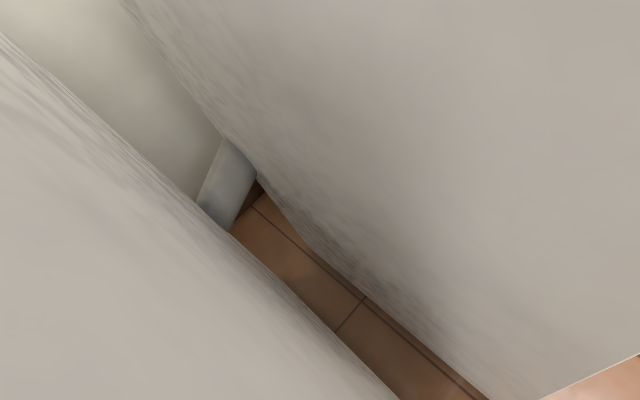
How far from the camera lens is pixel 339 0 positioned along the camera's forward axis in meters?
0.165

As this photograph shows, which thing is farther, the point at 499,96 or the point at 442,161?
the point at 442,161

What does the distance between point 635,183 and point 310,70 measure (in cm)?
18.7

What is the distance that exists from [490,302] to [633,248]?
0.617 ft

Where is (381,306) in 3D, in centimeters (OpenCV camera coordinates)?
(16.8, 29.1, 92.6)

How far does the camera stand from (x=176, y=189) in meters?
0.598

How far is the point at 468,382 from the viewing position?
2.640 feet

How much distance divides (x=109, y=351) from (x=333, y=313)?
0.995m

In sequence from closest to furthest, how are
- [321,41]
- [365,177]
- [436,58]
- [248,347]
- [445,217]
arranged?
[248,347] → [436,58] → [321,41] → [445,217] → [365,177]

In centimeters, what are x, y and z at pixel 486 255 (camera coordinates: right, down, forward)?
(12.5, 4.2, 25.4)

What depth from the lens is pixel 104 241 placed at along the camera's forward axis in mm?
98

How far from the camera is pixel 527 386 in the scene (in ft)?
1.471

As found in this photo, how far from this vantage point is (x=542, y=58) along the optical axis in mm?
116

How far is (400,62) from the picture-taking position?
16.7 centimetres

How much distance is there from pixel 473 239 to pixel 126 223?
223mm

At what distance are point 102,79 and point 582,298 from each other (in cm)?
108.9

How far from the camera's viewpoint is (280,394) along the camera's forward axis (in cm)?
11.2

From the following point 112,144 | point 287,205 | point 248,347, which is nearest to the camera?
point 248,347

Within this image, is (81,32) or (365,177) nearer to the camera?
(365,177)

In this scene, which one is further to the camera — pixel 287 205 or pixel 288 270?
pixel 288 270

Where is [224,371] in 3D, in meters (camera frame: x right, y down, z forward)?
(-0.025, 0.045, 0.090)

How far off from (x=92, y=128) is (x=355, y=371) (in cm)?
40.9

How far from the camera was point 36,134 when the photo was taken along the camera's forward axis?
13.7 cm
